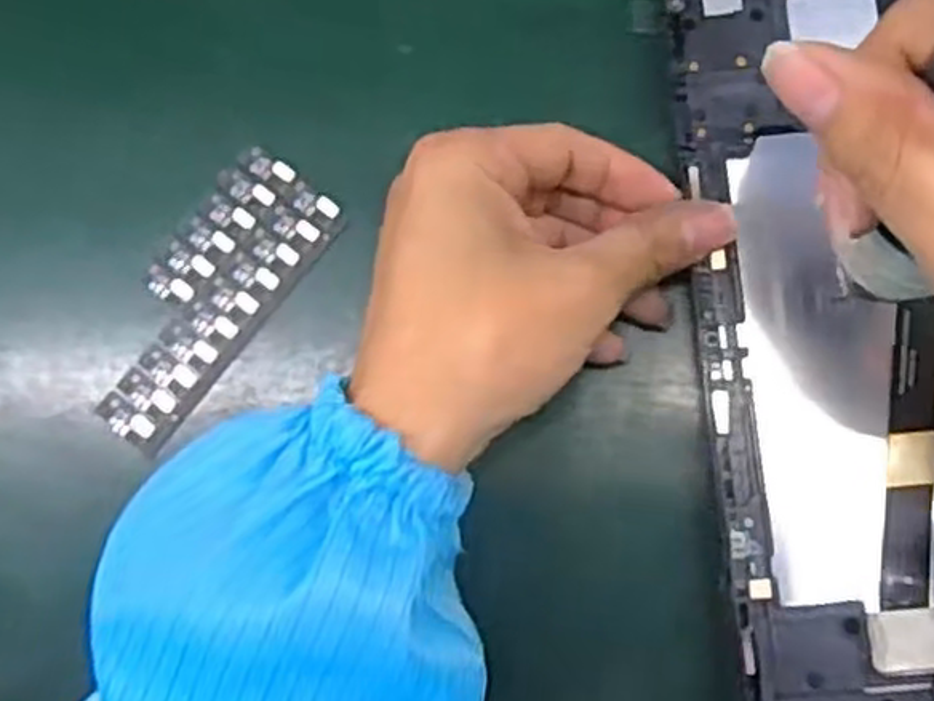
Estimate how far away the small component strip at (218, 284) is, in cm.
34.8
